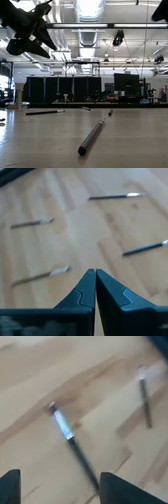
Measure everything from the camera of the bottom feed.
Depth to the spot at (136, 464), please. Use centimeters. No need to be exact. The depth is 40 cm.
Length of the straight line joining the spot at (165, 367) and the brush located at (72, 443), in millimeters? Around 329 mm.
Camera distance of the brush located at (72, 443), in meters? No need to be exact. It's 0.34 m away.
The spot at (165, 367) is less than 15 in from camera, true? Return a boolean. false
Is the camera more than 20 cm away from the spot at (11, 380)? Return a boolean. true
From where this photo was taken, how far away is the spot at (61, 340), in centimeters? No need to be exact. Its depth is about 43 cm.
